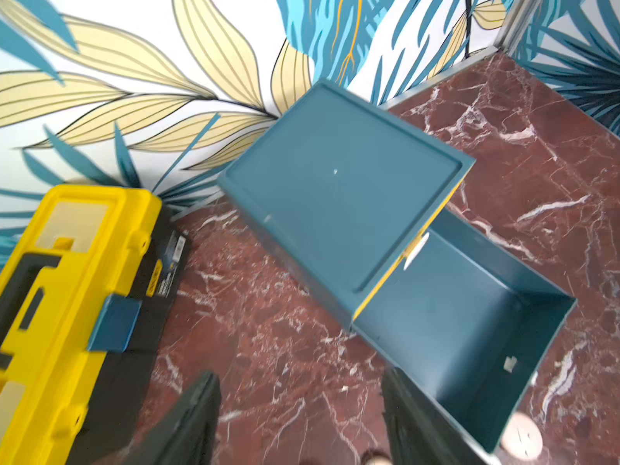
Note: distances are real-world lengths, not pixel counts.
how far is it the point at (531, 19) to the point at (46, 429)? 106.0 cm
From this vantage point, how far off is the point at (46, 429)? 27.1 cm
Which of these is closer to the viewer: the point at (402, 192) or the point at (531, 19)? the point at (402, 192)
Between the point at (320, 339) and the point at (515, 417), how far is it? 26.8 cm
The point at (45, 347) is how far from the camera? 28.7 cm
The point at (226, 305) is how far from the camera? 46.3 cm
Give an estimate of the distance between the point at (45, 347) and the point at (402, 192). 42.7 cm
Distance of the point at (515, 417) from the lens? 34.7 cm
